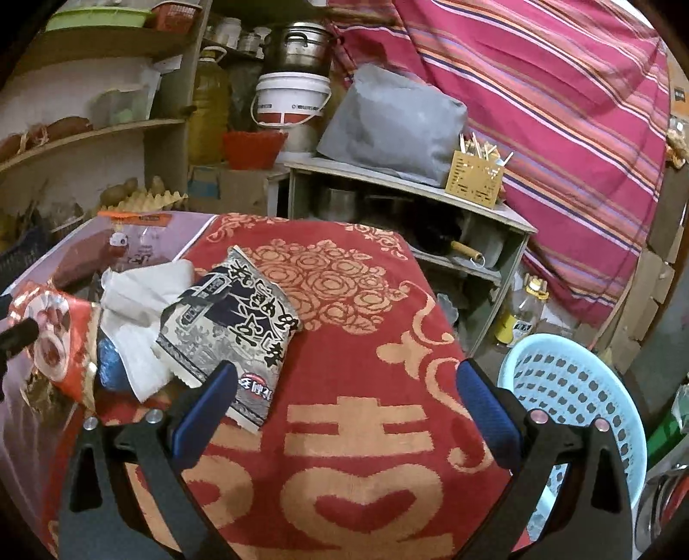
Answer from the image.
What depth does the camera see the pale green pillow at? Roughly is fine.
Not in frame.
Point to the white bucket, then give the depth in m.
(293, 101), 0.78 metres
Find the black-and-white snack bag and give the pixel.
(233, 328)
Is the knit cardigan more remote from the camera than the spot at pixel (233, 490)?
Not in view.
